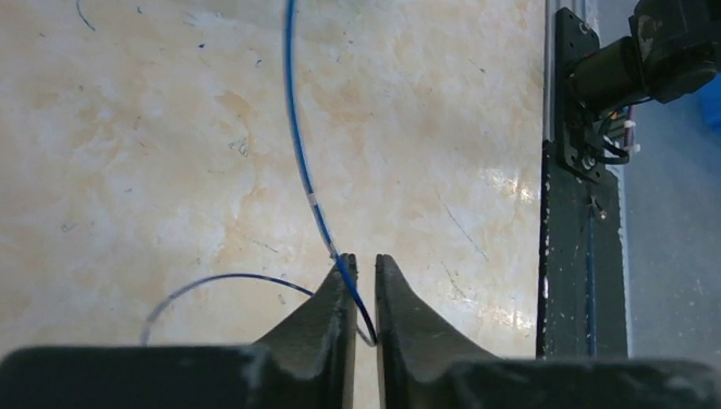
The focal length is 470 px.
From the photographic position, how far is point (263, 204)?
0.874 feet

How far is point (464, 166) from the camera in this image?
0.372 m

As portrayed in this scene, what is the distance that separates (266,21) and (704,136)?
26.86 inches

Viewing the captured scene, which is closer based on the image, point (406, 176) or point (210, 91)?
point (210, 91)

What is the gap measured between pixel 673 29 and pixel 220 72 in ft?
1.183

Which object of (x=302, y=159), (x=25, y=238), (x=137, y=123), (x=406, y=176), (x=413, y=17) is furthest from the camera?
(x=413, y=17)

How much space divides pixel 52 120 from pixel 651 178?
0.592 metres

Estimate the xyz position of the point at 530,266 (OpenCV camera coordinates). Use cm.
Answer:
(14.2, 5.2, 38.9)

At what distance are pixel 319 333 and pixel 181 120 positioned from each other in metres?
0.198

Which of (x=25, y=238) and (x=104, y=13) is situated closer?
(x=25, y=238)

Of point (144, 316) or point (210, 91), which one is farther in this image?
point (210, 91)

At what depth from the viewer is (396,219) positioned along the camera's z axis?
32.0cm

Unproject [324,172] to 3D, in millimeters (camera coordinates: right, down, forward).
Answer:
(-23, -20, 295)

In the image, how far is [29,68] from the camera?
0.217 m

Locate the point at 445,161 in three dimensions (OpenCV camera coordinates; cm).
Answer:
(6.6, -3.3, 36.1)

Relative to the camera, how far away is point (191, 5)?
0.888 feet

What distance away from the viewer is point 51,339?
197 mm

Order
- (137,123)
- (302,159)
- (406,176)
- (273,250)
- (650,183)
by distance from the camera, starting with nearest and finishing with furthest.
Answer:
(137,123) → (273,250) → (302,159) → (406,176) → (650,183)

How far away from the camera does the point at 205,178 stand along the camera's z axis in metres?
0.251

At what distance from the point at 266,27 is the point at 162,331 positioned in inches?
7.45

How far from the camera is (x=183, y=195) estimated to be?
0.796 feet

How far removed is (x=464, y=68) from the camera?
403 mm

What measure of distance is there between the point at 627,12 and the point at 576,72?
0.841 ft
